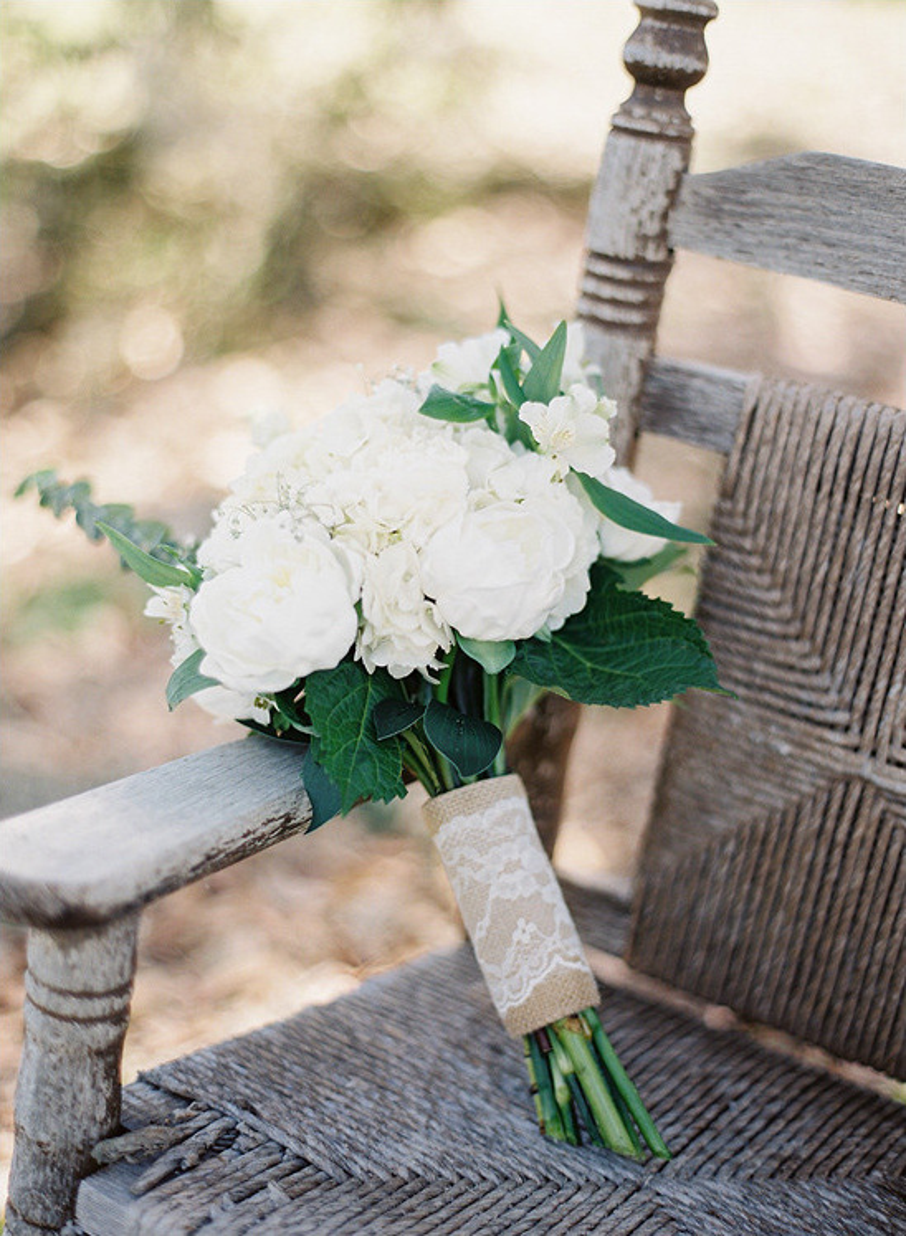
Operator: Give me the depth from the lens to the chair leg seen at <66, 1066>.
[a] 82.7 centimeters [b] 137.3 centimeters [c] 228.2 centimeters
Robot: [a] 82.7 centimeters
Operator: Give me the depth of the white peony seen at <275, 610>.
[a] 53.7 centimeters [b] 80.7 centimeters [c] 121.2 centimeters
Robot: [b] 80.7 centimeters
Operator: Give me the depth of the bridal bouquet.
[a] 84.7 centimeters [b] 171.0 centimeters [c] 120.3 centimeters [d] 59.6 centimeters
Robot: [a] 84.7 centimeters
